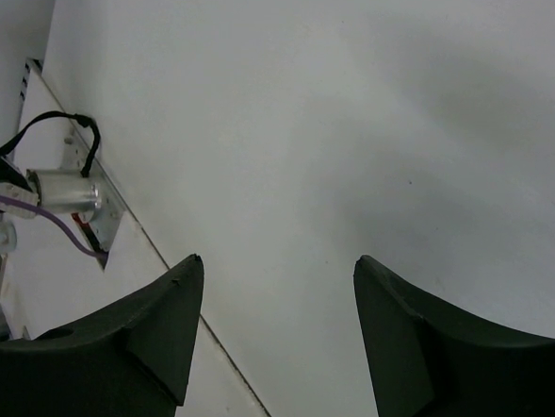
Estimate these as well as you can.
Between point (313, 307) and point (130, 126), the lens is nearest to point (313, 307).
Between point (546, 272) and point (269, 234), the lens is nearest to point (546, 272).
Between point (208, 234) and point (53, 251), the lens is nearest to point (208, 234).
